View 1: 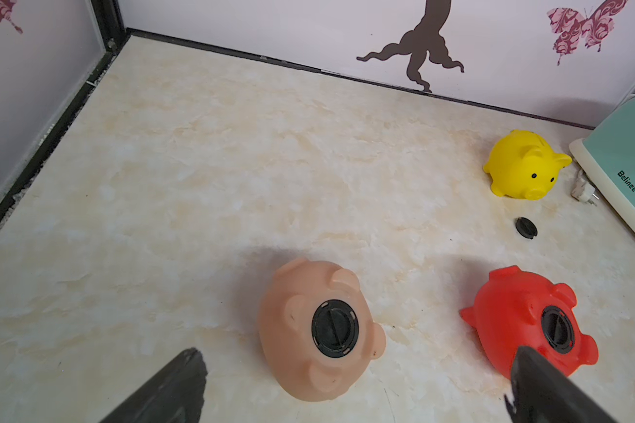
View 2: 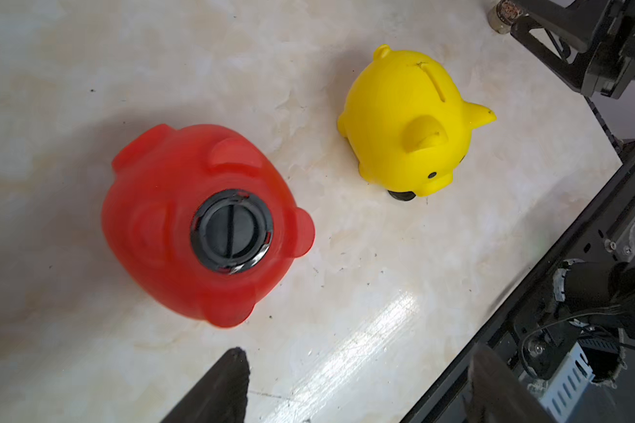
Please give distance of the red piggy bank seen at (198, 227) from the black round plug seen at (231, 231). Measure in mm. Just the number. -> 18
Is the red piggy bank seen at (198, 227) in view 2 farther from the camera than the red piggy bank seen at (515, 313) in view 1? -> Nope
